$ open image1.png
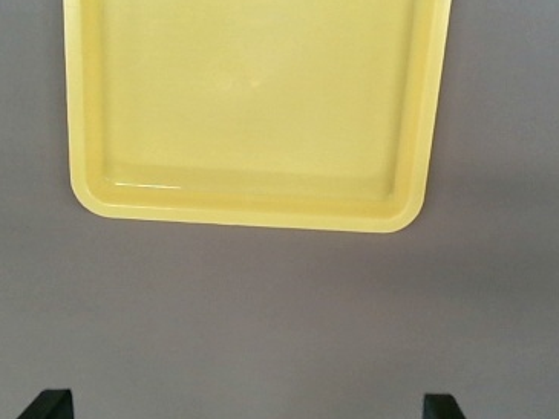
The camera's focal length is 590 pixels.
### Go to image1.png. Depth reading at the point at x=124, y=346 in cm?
64.3

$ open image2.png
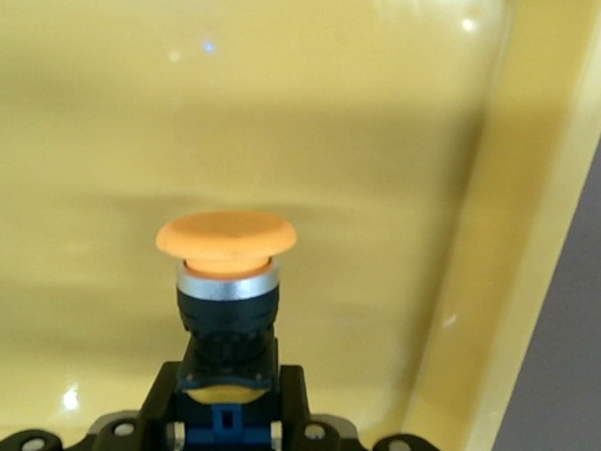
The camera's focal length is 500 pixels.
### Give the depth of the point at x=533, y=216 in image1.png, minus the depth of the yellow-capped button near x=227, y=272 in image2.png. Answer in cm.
45.8

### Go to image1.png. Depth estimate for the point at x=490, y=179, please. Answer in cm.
58.3

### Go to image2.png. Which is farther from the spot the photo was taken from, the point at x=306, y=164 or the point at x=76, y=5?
point at x=306, y=164

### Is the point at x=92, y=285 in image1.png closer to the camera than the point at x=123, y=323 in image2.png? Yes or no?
No

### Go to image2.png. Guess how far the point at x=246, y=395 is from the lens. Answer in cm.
13.4

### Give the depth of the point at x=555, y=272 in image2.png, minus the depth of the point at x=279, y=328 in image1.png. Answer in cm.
-42.5

